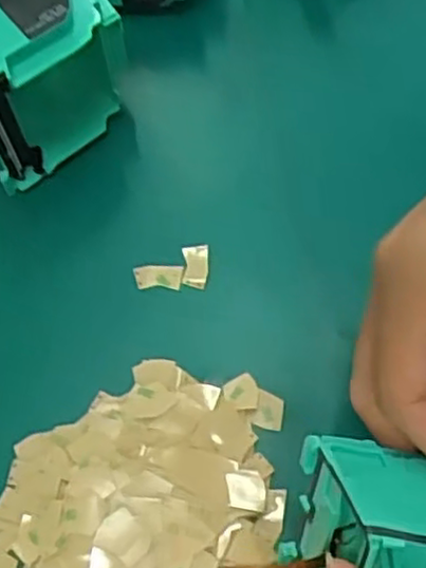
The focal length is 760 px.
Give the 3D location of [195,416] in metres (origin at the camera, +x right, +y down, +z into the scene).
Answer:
(-0.007, 0.053, 0.301)

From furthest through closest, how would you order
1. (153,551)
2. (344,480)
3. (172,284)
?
(172,284) → (153,551) → (344,480)

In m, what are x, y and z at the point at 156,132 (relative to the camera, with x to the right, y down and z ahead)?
(-0.027, -0.073, 0.367)

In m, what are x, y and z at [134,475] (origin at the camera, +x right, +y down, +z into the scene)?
(-0.030, 0.073, 0.290)

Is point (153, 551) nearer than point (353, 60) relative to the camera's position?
Yes

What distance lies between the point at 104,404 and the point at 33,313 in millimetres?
54

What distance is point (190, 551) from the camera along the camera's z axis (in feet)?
0.927

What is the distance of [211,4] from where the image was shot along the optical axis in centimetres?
39.0

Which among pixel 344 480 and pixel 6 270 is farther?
pixel 6 270

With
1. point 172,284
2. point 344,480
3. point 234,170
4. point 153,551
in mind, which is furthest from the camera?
point 234,170

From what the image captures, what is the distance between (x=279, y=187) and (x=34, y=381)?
0.482 ft

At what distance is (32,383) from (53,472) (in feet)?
0.133

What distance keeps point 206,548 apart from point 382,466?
3.33 inches

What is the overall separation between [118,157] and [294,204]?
8.6 centimetres

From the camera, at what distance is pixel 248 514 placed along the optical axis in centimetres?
29.0

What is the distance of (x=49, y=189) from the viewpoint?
1.149 ft

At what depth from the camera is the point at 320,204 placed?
1.201 feet

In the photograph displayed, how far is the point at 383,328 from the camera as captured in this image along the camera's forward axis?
22.4 cm

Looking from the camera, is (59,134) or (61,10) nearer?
(61,10)

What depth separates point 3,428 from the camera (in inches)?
12.22

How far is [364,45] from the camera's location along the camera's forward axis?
38.5cm

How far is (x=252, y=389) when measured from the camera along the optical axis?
0.310 m

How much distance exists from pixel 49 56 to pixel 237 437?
0.166 m
